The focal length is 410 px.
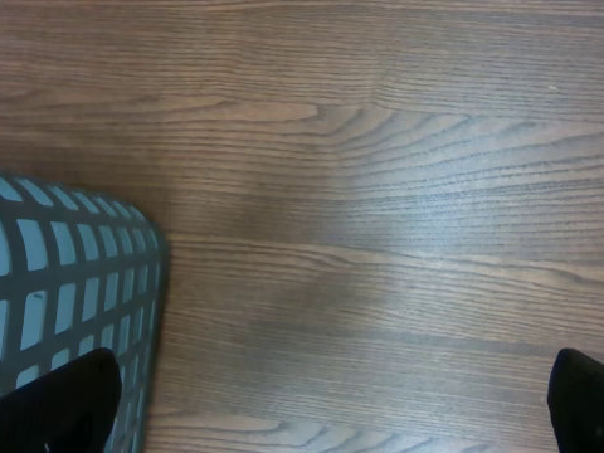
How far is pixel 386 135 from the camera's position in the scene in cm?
35.2

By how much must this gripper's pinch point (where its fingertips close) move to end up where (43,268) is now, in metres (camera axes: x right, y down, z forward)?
(-0.128, -0.014, 0.106)

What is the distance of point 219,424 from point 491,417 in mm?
244

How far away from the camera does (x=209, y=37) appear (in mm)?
373

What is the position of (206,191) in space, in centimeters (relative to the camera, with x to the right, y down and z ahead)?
(-8.5, -3.1, 37.5)

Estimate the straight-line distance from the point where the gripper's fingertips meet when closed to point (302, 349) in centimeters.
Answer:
28.2

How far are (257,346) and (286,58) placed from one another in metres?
0.259

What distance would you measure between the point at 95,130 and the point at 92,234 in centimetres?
18.3

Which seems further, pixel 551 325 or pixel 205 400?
pixel 205 400

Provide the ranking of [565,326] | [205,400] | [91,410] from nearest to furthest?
[91,410], [565,326], [205,400]

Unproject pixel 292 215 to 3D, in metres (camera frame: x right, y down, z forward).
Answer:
(-0.008, -0.009, 0.365)

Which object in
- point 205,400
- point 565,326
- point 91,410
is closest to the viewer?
point 91,410

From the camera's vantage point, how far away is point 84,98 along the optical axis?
0.390 m

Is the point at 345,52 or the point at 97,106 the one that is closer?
the point at 345,52

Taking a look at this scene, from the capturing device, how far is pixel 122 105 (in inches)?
15.15

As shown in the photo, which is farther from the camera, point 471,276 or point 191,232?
point 191,232

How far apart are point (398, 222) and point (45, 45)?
365 mm

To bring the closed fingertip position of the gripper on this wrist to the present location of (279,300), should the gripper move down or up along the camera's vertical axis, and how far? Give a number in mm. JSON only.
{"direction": "down", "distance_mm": 32}

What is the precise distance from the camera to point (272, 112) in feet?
1.200

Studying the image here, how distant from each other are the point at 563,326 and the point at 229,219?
1.001 ft

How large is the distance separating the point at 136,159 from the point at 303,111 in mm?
160

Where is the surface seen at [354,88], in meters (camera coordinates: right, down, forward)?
(0.046, -0.120, 0.355)

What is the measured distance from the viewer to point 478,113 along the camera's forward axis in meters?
0.341

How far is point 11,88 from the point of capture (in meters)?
0.399

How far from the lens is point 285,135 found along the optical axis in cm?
36.4

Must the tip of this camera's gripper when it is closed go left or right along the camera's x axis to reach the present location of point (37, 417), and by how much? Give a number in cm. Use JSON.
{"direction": "left", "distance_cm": 5.0}

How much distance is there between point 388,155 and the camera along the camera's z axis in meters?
0.352
